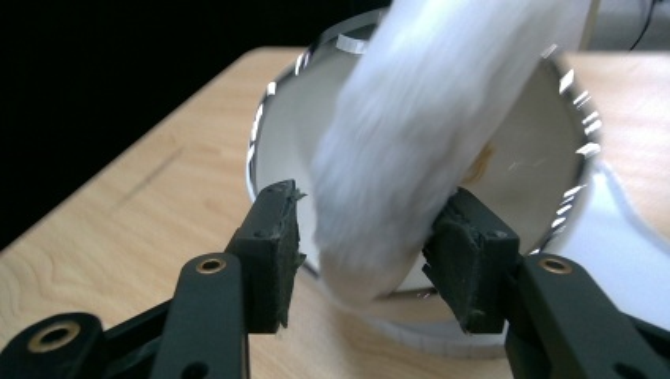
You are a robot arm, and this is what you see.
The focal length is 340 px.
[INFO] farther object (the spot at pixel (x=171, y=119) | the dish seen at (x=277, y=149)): the spot at pixel (x=171, y=119)
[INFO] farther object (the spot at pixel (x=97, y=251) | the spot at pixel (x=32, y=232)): the spot at pixel (x=32, y=232)
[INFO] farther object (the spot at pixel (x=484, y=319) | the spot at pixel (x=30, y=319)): the spot at pixel (x=30, y=319)
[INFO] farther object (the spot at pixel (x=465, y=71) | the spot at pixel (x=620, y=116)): the spot at pixel (x=620, y=116)
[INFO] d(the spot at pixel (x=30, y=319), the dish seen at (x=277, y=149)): 0.233m
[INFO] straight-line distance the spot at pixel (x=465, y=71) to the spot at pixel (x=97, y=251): 0.299m
